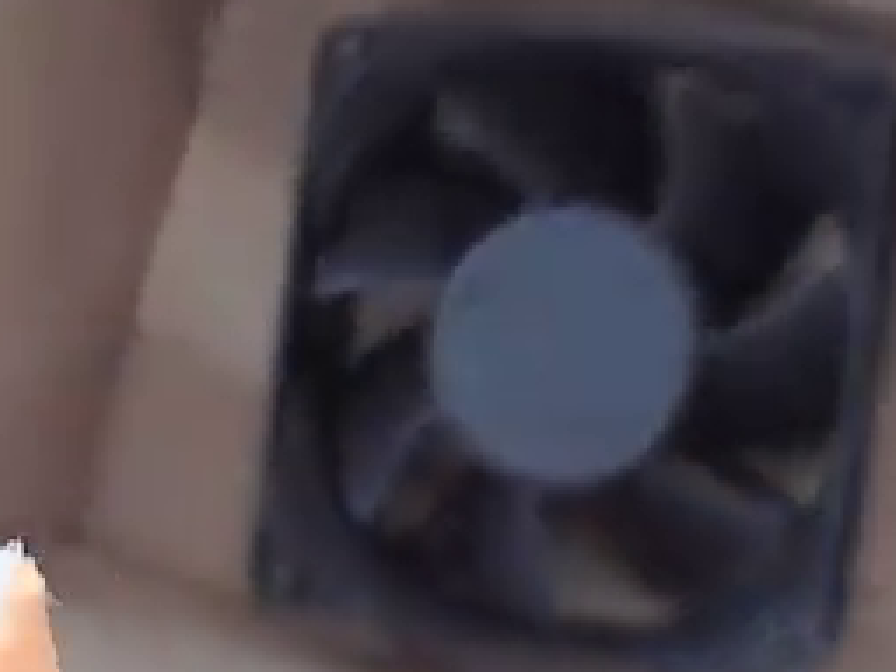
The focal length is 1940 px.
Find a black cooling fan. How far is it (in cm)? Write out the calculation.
Position in the image: (579, 337)
Endpoints: (548, 649), (619, 37)
Size in the image = √((619 − 548)² + (649 − 37)²) = 616 px
Real size ≈ 9.7 cm
Distance = focal length × real size / size in the image = 1940 × 9.7 / 616 = 30.5 cm
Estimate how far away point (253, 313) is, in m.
0.332
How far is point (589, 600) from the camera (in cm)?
31.2
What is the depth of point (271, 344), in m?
0.331
